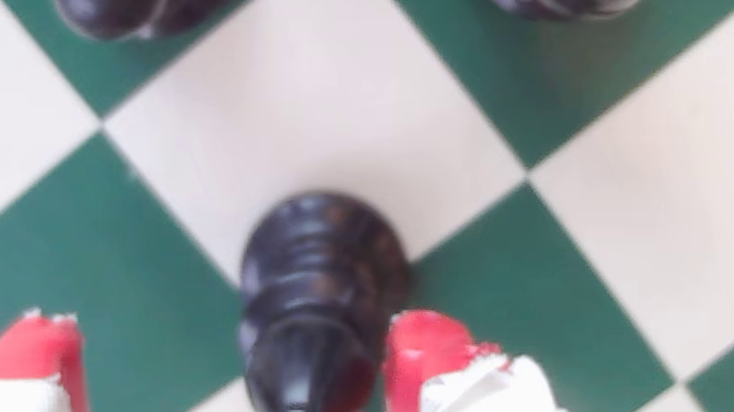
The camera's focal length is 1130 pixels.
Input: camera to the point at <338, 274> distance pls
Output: around 12.4 cm
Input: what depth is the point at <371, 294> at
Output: around 12.6 cm
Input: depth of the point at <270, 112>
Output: around 13.5 cm
